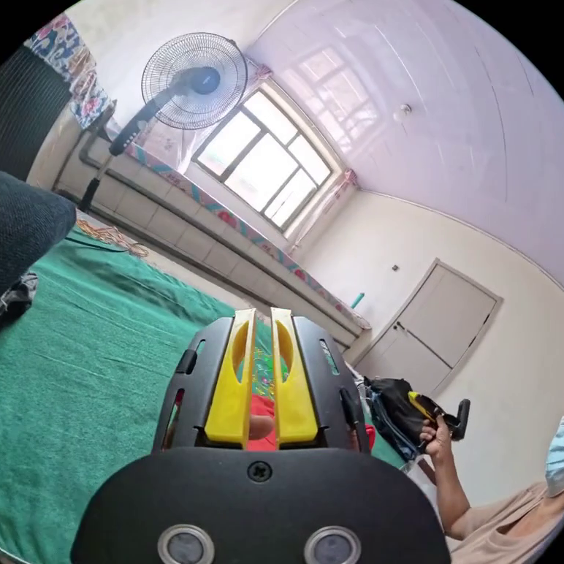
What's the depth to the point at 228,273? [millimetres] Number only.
1576
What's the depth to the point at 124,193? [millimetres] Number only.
993
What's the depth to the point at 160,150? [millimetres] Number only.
1628
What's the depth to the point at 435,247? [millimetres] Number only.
2772
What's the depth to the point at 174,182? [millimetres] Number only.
1114
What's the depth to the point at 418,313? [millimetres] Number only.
2532
